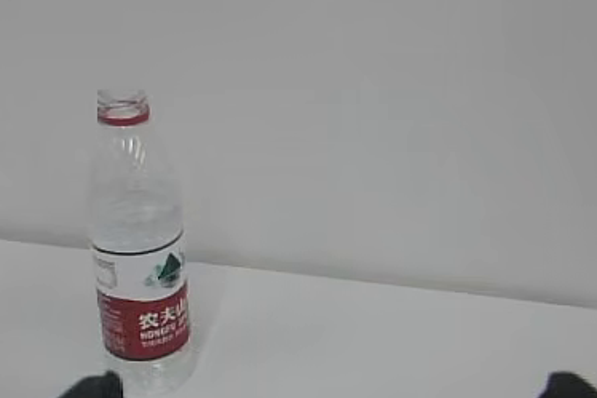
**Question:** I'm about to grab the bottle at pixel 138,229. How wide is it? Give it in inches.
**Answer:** 2.3 in.

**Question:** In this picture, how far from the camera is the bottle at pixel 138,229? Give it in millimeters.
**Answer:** 507 mm.

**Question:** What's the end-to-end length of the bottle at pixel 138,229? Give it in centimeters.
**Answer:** 21.5 cm.

